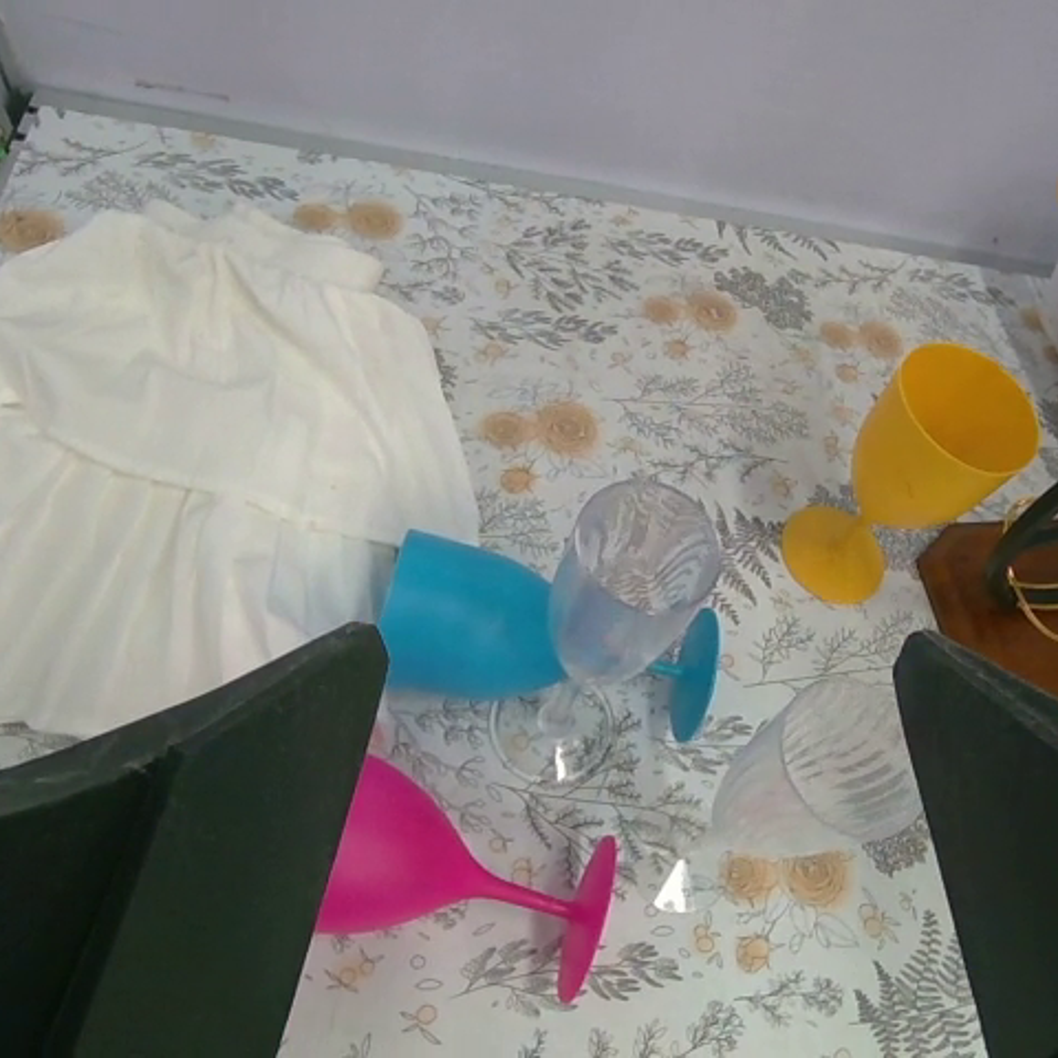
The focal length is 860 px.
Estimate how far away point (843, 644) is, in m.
0.546
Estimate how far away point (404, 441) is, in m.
0.506
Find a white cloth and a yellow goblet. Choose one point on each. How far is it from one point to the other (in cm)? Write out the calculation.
White cloth: at (197, 430), depth ≈ 44.4 cm
Yellow goblet: at (913, 446), depth ≈ 43.1 cm
Gap in the image plane ≈ 36.9 cm
Depth gap = 44.4 − 43.1 = 1.3 cm
Total distance = √(gap in the image plane² + depth gap²) = √(36.9² + 1.3²) = 36.9 cm
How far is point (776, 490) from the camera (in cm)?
59.4
